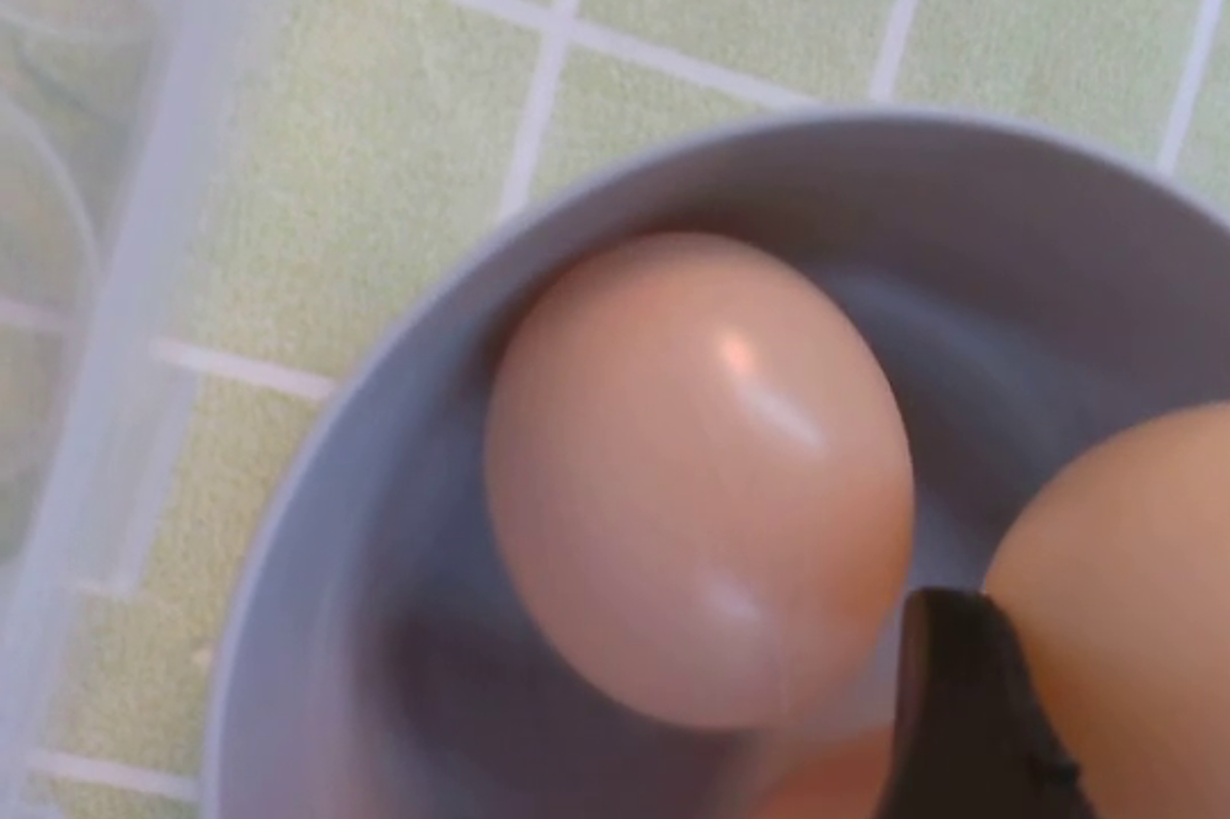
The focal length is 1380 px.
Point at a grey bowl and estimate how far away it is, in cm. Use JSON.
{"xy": [414, 776], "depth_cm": 16.4}
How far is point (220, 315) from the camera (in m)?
0.16
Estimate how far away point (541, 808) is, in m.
0.17
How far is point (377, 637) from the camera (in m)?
0.16
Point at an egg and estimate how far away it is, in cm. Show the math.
Location: (701, 464)
Edge pixels: (680, 233), (718, 729)
Span in pixels = √((718 − 680)² + (729 − 233)²) = 497 px
Physical span ≈ 5.1 cm
Distance = focal length × physical span ÷ span in pixels = 1380 × 5.1 ÷ 497 = 14.2 cm
